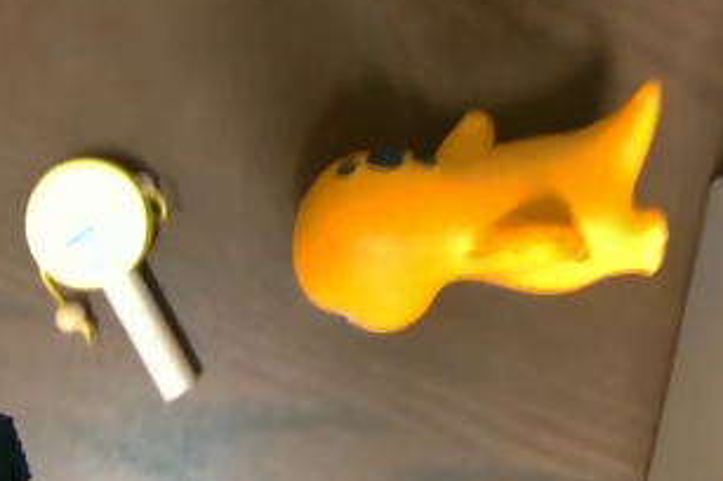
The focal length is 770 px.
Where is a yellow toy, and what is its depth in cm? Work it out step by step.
Pixel: (512, 215)
Opposite edges: (296, 251), (636, 176)
Size in pixels = sqrt((636 - 296)**2 + (251 - 176)**2) = 348 px
True size ~ 12.9 cm
Depth = focal length * true size / size in pixels = 770 * 12.9 / 348 = 28.5 cm
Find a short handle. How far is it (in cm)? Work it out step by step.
Pixel: (135, 305)
Opposite edges: (120, 276), (183, 392)
Size in pixels = sqrt((183 - 120)**2 + (392 - 276)**2) = 132 px
True size ~ 5.2 cm
Depth = focal length * true size / size in pixels = 770 * 5.2 / 132 = 30.3 cm
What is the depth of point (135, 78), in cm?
32.8
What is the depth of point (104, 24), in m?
0.33
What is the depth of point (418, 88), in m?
0.34
